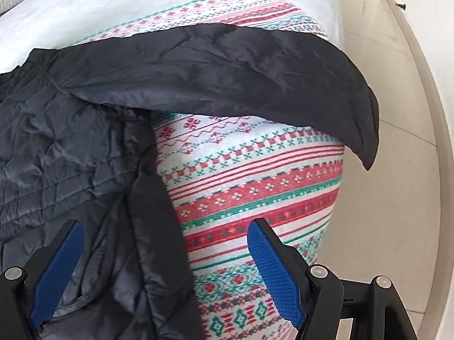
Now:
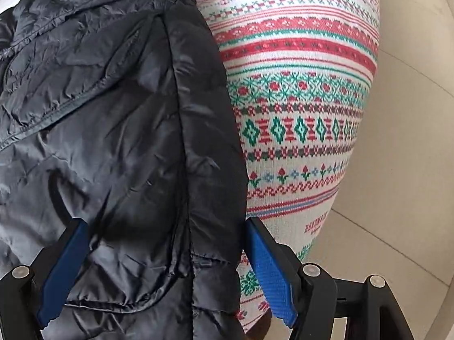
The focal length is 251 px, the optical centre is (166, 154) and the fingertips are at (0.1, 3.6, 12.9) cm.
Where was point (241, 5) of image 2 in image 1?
[206, 157]
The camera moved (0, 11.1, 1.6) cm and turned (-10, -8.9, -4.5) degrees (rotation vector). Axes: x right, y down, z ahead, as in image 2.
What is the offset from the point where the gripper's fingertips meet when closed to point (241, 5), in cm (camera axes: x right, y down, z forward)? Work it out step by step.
Same point in image 1: (206, 157)
Lens distortion: too large to triangulate
Estimated depth ≈ 20.4 cm
Right of the camera ≈ 7.2 cm
Down from the camera ≈ -14.5 cm
Offset = (right, down, depth) - fingertips = (7.2, -14.5, 20.4) - (0.1, 3.6, 12.9) = (7.1, -18.1, 7.5) cm
Would closing now pinch that exact spot? no
